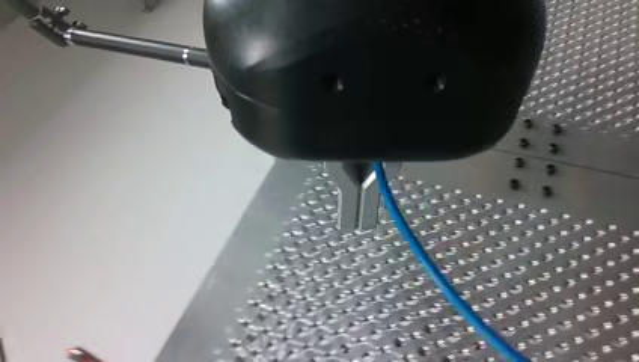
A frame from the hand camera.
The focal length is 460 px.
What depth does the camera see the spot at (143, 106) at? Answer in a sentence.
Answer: Its depth is about 1.711 m.
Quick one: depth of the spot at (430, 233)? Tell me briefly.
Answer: Maybe 0.443 m.
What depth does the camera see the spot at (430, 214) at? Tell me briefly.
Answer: 0.455 m or so.
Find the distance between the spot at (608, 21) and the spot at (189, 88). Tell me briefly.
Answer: Around 1.456 m, point to point.
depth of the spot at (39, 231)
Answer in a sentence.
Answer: That's 1.401 m.
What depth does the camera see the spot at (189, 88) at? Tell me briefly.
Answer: Maybe 1.745 m.
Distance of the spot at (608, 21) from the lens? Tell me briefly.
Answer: Roughly 0.607 m from the viewpoint.
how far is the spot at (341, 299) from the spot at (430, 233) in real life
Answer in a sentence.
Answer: My estimate is 0.109 m.
